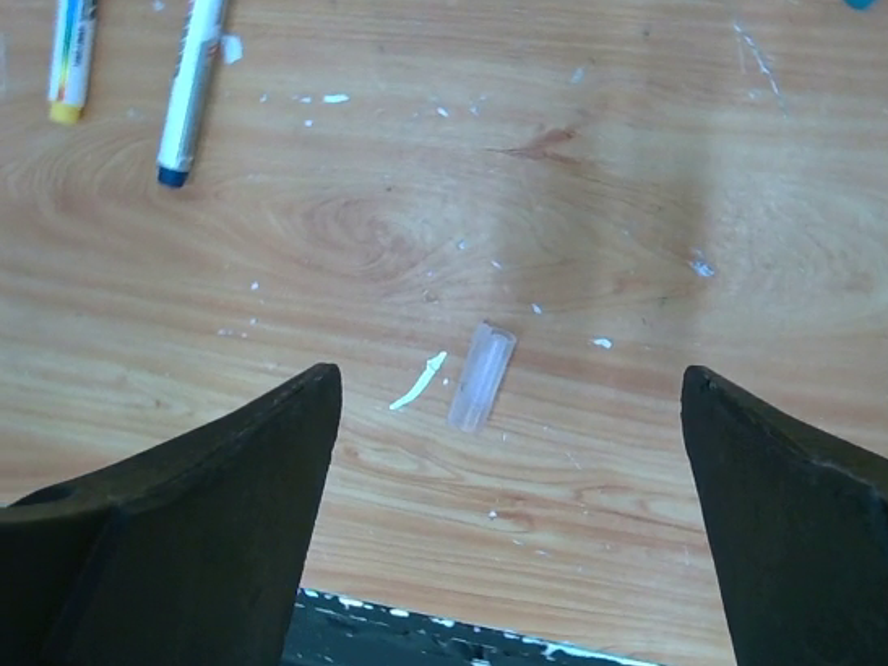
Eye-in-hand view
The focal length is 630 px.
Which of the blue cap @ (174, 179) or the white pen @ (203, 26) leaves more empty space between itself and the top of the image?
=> The blue cap
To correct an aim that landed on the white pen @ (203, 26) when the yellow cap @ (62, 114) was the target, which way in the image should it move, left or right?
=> Left
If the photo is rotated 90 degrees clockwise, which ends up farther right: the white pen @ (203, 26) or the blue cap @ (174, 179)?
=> The white pen
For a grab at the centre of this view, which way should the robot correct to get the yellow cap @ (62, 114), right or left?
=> Left
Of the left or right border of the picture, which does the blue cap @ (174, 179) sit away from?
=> Right
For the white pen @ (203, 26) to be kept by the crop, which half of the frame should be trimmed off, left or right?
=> Right
